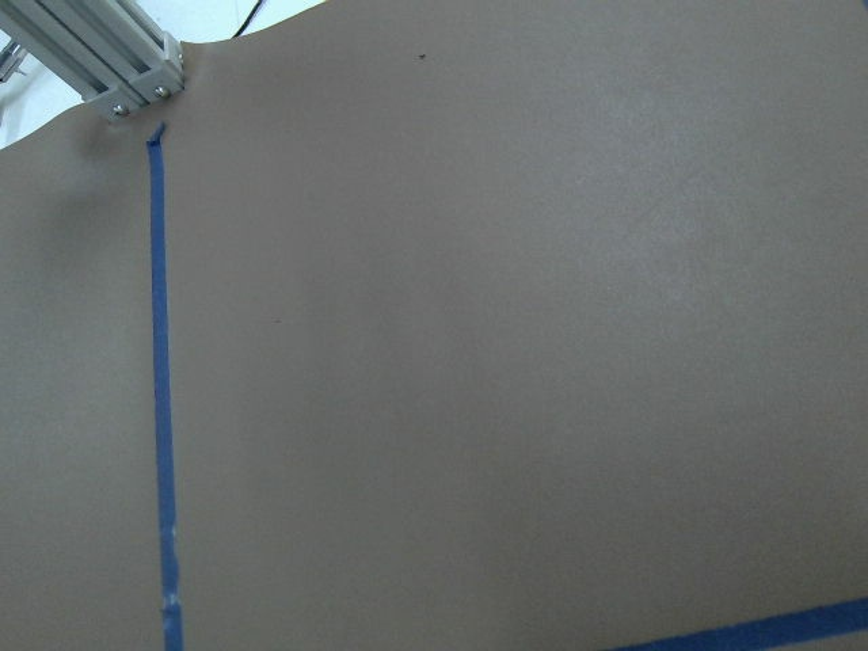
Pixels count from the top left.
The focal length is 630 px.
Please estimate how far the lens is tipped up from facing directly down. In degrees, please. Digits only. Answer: 27
